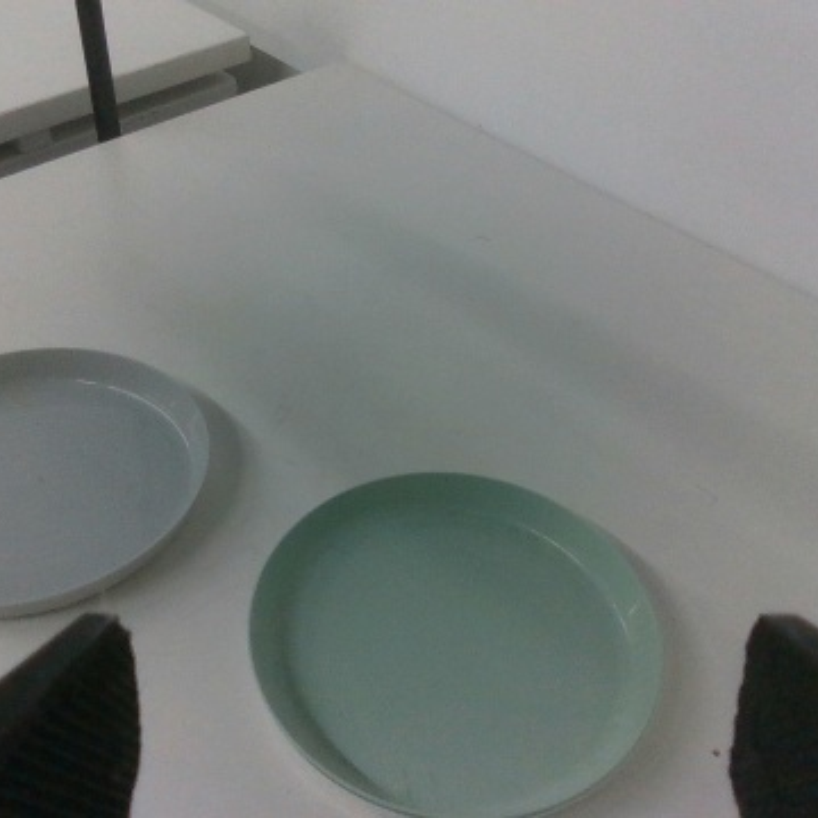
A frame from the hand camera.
[INFO] lateral move to align with the mint green bowl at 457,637: right by 0.025 m
[INFO] depth reading for the mint green bowl: 0.466 m
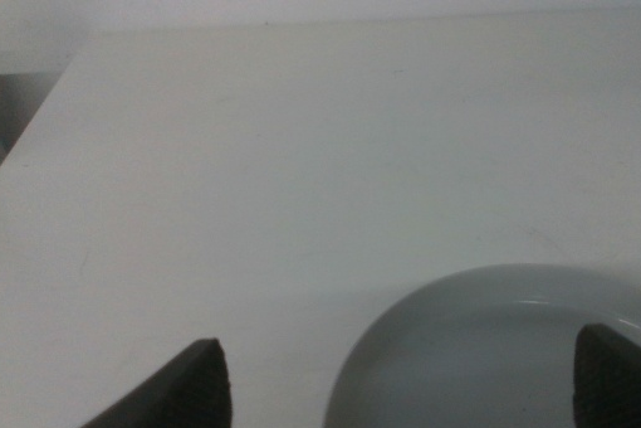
[INFO] lateral move to align with the grey bowl at 514,365: right by 0.051 m
[INFO] depth reading for the grey bowl at 514,365: 0.251 m
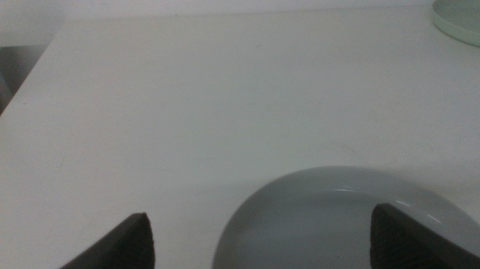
[INFO] lateral move to align with the grey bowl at 348,229: right by 0.062 m
[INFO] depth reading for the grey bowl at 348,229: 0.251 m
